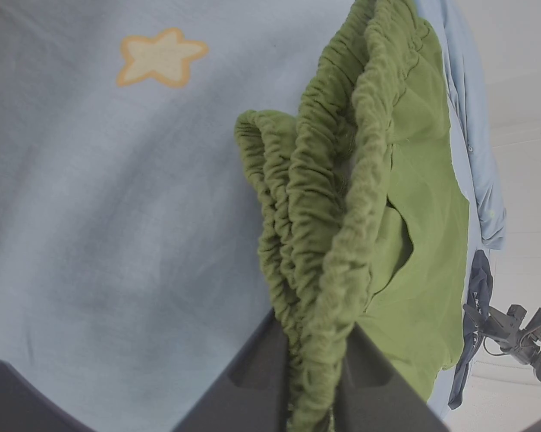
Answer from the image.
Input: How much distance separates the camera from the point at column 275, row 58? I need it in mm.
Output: 107
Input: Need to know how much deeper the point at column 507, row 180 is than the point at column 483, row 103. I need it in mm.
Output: 468
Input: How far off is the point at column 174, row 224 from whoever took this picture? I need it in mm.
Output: 81
